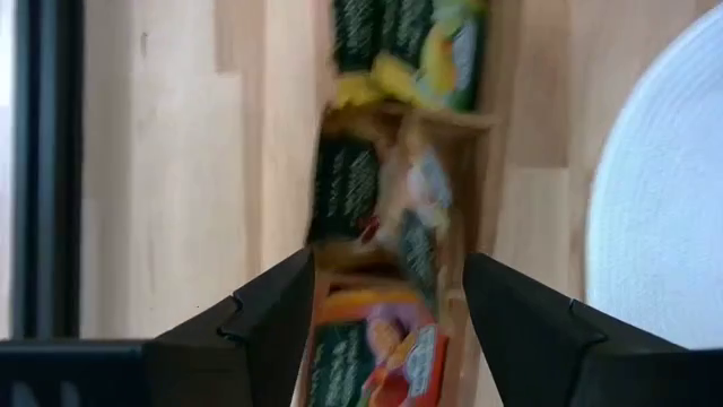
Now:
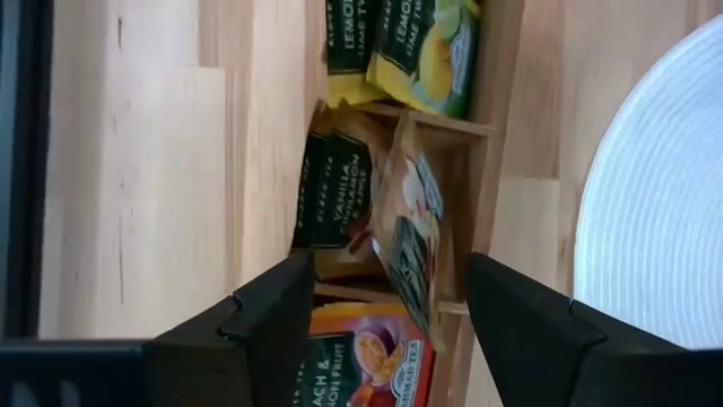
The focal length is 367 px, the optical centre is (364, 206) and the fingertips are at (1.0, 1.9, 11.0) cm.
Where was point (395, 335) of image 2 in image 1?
[408, 321]
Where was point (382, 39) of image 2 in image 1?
[386, 40]
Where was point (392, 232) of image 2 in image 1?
[399, 224]
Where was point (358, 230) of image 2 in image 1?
[368, 222]
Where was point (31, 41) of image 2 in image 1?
[67, 60]
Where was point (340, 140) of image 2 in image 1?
[348, 139]
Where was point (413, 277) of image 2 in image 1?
[420, 267]
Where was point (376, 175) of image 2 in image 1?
[384, 170]
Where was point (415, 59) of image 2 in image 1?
[418, 58]
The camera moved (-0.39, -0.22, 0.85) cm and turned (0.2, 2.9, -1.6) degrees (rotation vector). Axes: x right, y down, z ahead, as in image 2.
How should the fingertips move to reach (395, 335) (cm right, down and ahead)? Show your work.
Match in image 1: (408, 321)
Lens distortion: small
With the camera's turn undone = (408, 321) rotated by (-0.2, -2.9, 1.6) degrees = (386, 323)
Parallax in y = 323 - 335 = -12 px
Pixels from centre = 323 - 206 = 117 px
Depth = (focal length × move down - pixels from centre × move ahead) / parallax = (367 × (-0.22) - 117 × 0.85) / (-12) = (-80.74 - 99.45) / (-12) = -180.19 / (-12) = 15.0 cm
Right of the camera = (x - centre x) × depth / focal length = (395 - 364) × 15.0 / 367 = 1.3 cm
Down from the camera = (y - centre y) × depth / focal length = (335 - 206) × 15.0 / 367 = 5.3 cm
From the fingertips = (right, down, depth) - fingertips = (1.3, 5.3, 15.0) - (1.0, 1.9, 11.0) = (0.3, 3.4, 4.0) cm
Between the fingers? no
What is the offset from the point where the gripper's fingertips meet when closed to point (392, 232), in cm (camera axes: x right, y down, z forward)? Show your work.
Match in image 1: (399, 224)
Lens distortion: small
With the camera's turn undone = (399, 224) rotated by (-0.2, -2.9, 1.6) degrees = (380, 226)
Parallax in x = 380 - 392 = -12 px
Pixels from centre = 380 - 364 = 16 px
Depth = (focal length × move right - pixels from centre × move ahead) / parallax = (367 × (-0.39) - 16 × 0.85) / (-12) = (-143.13 - 13.6) / (-12) = -156.73 / (-12) = 13.1 cm
Right of the camera = (x - centre x) × depth / focal length = (392 - 364) × 13.1 / 367 = 1.0 cm
Down from the camera = (y - centre y) × depth / focal length = (232 - 206) × 13.1 / 367 = 0.9 cm
From the fingertips = (right, down, depth) - fingertips = (1.0, 0.9, 13.1) - (1.0, 1.9, 11.0) = (0.0, -1.0, 2.1) cm
Between the fingers? no
